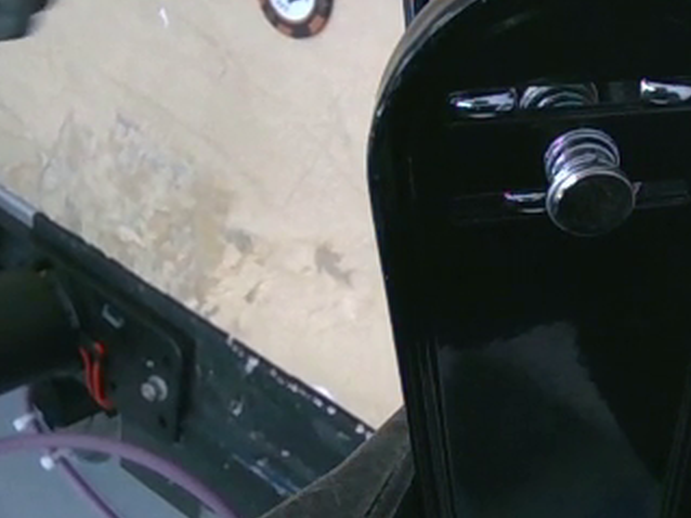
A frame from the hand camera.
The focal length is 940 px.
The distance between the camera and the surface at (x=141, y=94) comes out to 0.486 m.
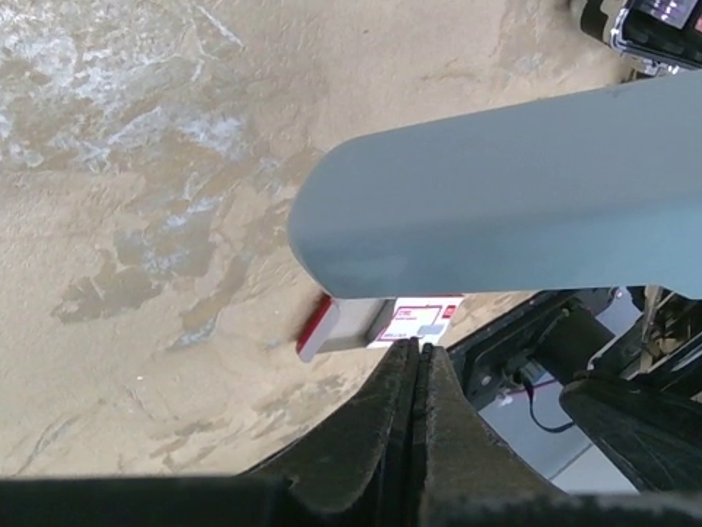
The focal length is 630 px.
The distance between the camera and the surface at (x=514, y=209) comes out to 0.087 m.
